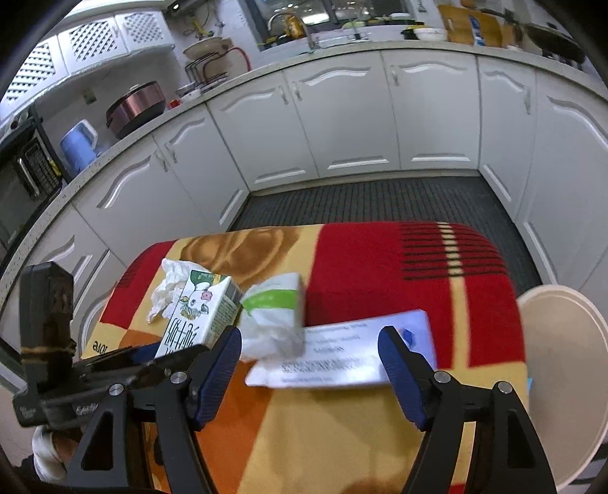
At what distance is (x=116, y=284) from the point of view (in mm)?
583

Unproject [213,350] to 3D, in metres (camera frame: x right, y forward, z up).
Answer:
(-0.040, 0.093, -0.035)

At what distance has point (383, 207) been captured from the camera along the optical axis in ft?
3.43

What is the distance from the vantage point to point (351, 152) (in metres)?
1.10

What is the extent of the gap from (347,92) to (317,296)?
1.07 meters

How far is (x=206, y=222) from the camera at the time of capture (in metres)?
1.04

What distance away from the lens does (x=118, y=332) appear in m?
0.26

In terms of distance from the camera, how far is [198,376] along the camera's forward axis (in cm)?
7.6

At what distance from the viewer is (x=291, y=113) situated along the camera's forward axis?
974 mm

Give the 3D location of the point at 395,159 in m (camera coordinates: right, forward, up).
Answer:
(0.469, 1.074, 0.584)

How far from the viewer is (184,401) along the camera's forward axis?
0.06 meters

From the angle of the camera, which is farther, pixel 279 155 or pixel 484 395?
pixel 279 155

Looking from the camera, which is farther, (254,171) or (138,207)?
(254,171)

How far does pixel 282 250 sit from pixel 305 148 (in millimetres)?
1073

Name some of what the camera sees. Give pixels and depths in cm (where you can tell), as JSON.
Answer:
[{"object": "cream waste bin", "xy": [566, 384]}, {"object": "wrapper", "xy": [274, 315], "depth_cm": 15.5}]

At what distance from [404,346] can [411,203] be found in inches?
42.37

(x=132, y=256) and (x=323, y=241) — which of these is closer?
(x=323, y=241)

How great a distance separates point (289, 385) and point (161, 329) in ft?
0.62
